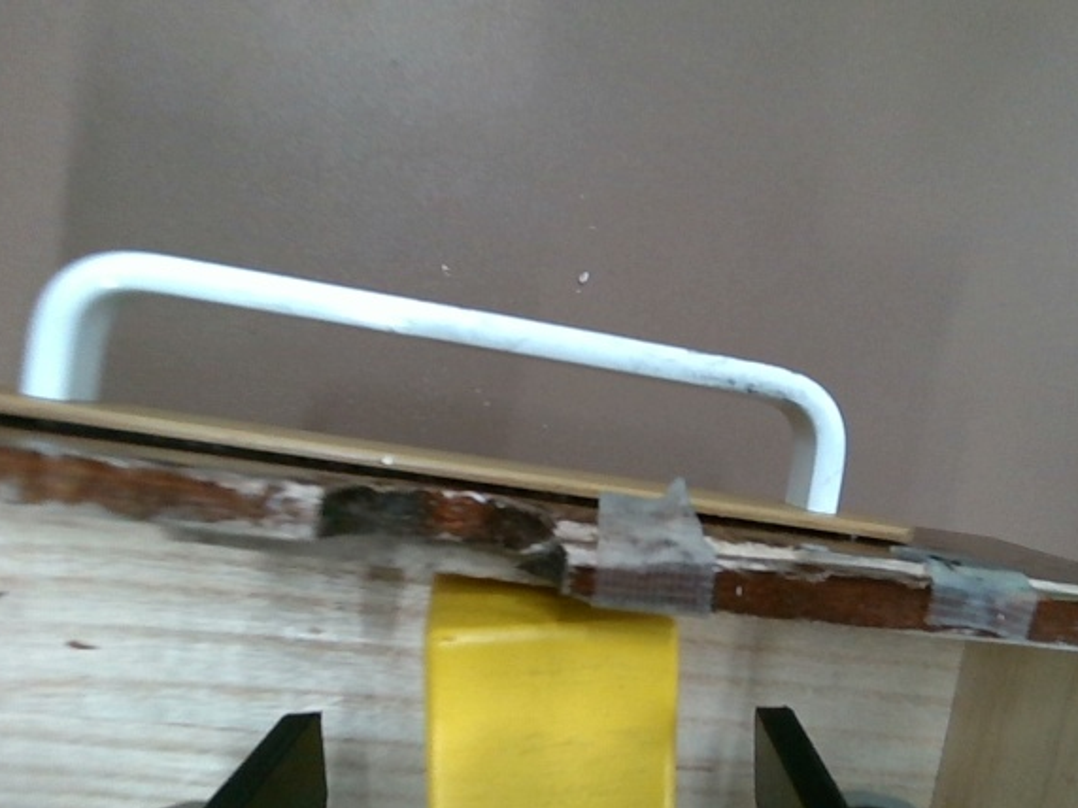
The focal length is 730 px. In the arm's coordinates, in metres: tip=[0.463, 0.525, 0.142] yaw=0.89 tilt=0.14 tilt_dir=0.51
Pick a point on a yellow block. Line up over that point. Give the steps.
Yellow block: pixel (552, 690)
Going straight down, the gripper lands at: (539, 722)
Error right in the picture ≈ 0.001 m
Error up in the picture ≈ 0.020 m
Picture right, in the arm's axes = (cos(yaw), sin(yaw)) = (cos(0.89), sin(0.89)) = (0.629, 0.777)
Picture up, in the arm's axes = (-sin(yaw), cos(yaw)) = (-0.777, 0.629)
Move = error right × picture right + error up × picture up = 0.001 × (0.629, 0.777) + 0.020 × (-0.777, 0.629) = (-0.015, 0.013) m
New position = tip + move = (0.463, 0.525) + (-0.015, 0.013) = (0.448, 0.538) m
Distance to move = √((-0.015)² + 0.013²) = 0.01985 m
Lined up before the move (within 0.02 m)? 0.01985 < 0.02, so yes
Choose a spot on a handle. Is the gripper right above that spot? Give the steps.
Handle: pixel (78, 303)
Going straight down, the gripper lands at: (539, 722)
Error right in the picture ≈ -0.085 m
Error up in the picture ≈ 0.094 m
Picture right, in the arm's axes = (cos(yaw), sin(yaw)) = (cos(0.89), sin(0.89)) = (0.629, 0.777)
Picture up, in the arm's axes = (-sin(yaw), cos(yaw)) = (-0.777, 0.629)
Move = error right × picture right + error up × picture up = -0.085 × (0.629, 0.777) + 0.094 × (-0.777, 0.629) = (-0.127, -0.007) m
New position = tip + move = (0.463, 0.525) + (-0.127, -0.007) = (0.336, 0.518) m
Distance to move = √((-0.127)² + (-0.007)²) = 0.127 m
Lined up (within 0.02 m)? 0.127 ≥ 0.02, so no
